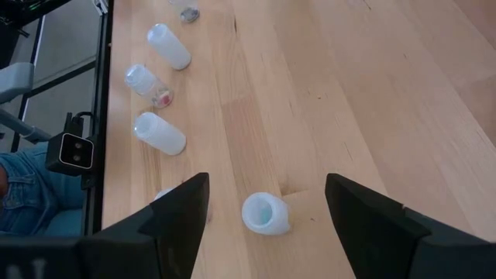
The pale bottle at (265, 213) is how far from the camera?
Estimated at 20.0cm.
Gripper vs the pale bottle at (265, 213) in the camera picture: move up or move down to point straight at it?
Down, in the image.
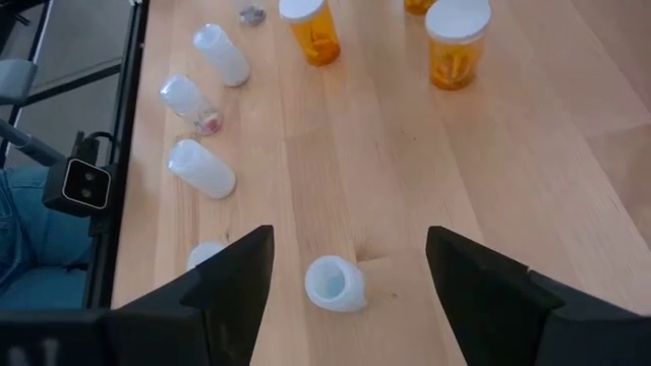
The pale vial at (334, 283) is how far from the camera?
Estimated at 20.1cm.
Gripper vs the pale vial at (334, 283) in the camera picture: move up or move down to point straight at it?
Down, in the image.
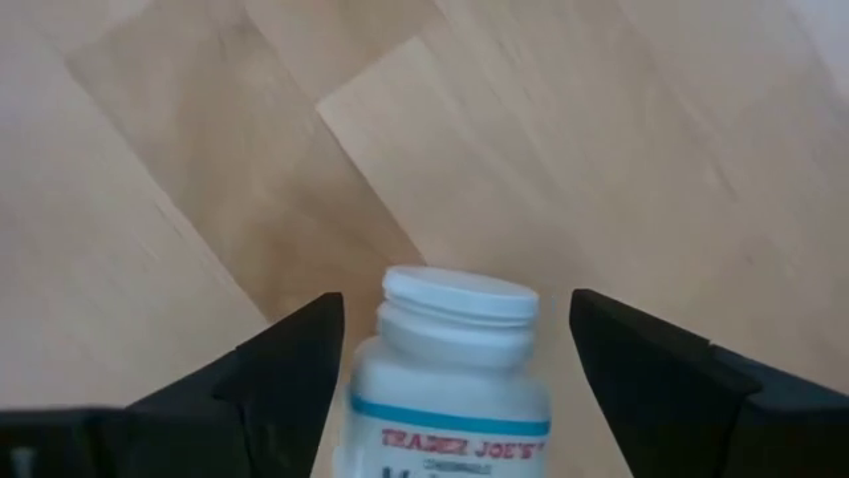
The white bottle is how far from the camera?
Estimated at 9.3cm.
